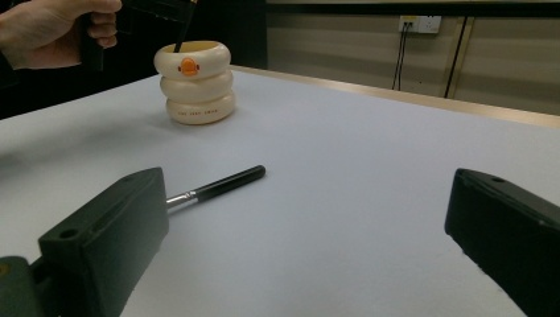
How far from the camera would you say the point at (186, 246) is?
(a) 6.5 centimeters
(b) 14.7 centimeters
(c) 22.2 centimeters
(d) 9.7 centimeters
c
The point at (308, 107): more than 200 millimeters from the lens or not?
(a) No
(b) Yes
b
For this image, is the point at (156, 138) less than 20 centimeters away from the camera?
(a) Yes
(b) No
b
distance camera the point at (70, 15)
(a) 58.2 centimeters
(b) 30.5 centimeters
b
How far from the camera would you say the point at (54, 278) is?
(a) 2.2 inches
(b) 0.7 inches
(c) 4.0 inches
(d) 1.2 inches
a
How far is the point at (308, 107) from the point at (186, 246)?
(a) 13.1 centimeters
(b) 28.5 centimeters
b
